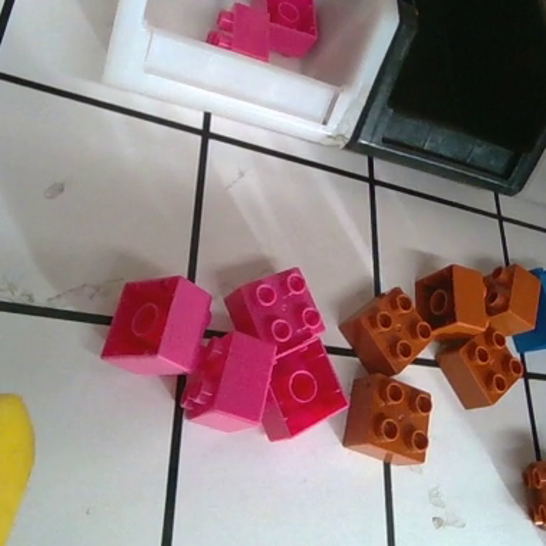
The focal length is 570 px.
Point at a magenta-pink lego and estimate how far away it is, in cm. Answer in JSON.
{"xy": [163, 316], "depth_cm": 20.7}
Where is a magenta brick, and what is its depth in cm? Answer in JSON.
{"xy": [273, 309], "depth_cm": 24.3}
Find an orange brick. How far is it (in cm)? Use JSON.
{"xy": [388, 413], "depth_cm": 25.0}
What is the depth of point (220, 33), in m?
0.28
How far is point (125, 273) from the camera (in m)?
0.24
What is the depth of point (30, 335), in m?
0.21
